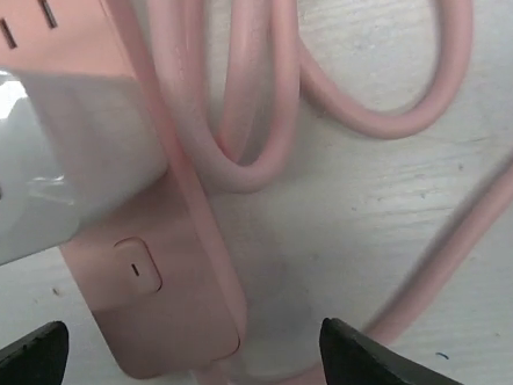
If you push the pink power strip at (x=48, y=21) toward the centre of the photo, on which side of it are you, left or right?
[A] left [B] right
A
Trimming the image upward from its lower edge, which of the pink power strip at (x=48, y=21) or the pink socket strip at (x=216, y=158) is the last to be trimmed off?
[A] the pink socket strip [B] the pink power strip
B
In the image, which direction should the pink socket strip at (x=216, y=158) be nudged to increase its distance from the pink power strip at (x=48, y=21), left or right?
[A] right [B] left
A
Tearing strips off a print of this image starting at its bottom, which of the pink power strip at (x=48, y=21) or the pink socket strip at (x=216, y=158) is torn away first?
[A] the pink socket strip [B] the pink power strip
A
